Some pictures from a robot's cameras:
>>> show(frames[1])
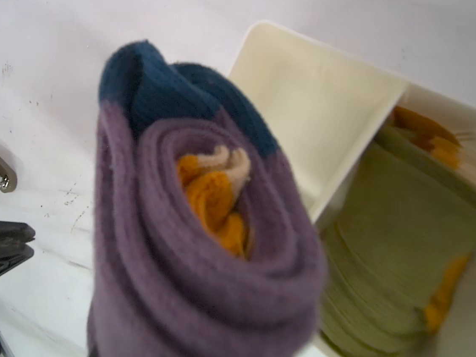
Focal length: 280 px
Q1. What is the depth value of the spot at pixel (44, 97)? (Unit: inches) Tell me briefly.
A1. About 10.8 inches.

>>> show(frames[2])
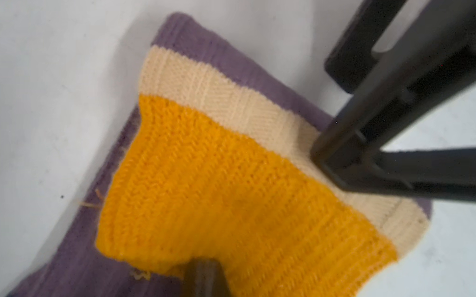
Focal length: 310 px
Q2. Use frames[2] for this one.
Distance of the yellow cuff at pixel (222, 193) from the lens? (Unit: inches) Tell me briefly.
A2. Approximately 3.5 inches.

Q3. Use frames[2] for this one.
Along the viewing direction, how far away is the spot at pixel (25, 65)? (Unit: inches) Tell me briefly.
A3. The spot at pixel (25, 65) sits about 3.8 inches away.

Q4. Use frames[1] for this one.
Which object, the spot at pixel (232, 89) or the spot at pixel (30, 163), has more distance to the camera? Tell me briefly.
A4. Farther: the spot at pixel (30, 163)

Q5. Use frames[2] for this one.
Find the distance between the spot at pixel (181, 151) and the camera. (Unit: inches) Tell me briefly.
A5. Depth: 3.3 inches.

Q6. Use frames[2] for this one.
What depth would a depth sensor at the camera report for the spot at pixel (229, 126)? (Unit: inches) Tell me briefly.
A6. It's roughly 3.3 inches from the lens.

